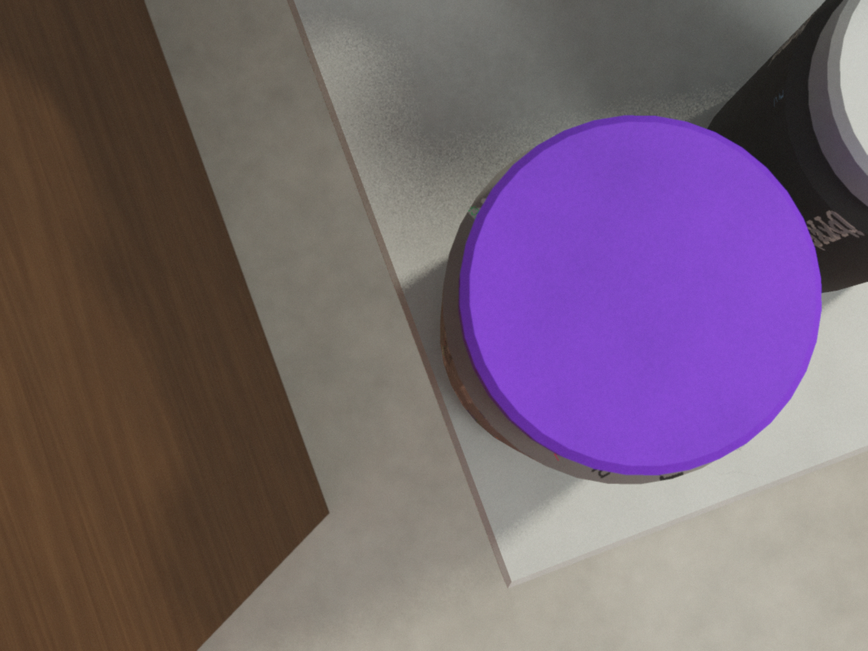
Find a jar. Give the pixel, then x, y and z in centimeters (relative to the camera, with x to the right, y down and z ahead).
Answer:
(630, 301), at (4.1, -0.5, 20.0)

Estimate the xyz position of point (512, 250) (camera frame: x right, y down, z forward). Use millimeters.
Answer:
(16, -16, 201)

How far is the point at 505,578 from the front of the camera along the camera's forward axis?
0.312 metres

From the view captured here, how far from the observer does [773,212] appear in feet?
0.662

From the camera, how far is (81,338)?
0.491m

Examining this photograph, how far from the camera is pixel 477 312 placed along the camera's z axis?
0.200 meters

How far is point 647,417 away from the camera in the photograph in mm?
198

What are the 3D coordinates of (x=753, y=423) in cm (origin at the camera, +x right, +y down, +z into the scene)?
(6.5, 2.0, 19.8)

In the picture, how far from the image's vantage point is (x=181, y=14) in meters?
1.170

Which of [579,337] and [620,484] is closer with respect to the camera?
[579,337]

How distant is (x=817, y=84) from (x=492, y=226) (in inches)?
3.36

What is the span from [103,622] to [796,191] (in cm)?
30.9

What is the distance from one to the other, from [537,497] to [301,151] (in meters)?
0.904

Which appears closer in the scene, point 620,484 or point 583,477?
point 583,477

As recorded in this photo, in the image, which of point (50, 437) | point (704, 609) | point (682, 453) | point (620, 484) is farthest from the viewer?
point (704, 609)

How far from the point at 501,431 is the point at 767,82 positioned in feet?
0.385

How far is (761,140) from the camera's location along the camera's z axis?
251mm

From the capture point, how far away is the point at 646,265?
0.659ft
